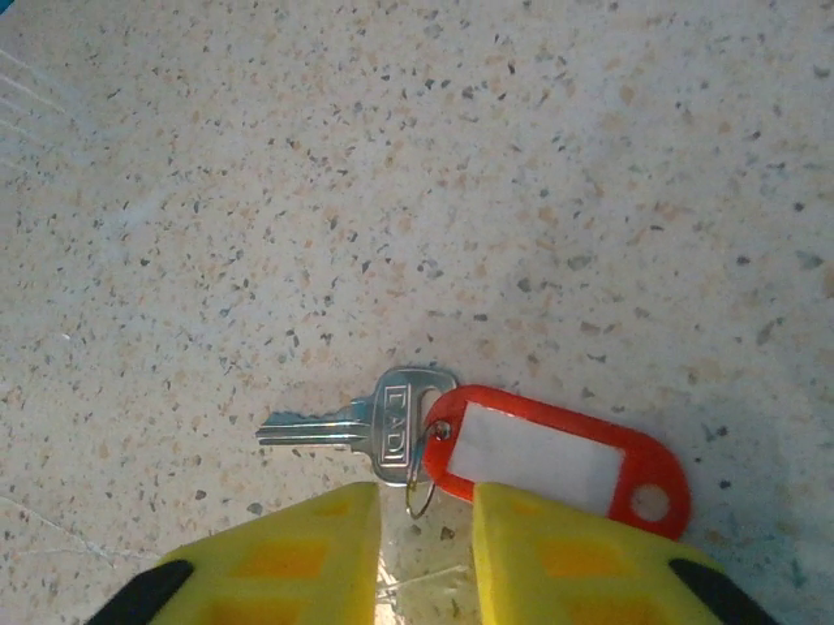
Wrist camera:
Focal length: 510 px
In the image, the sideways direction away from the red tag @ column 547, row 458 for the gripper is left.
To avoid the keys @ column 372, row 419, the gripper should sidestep right.
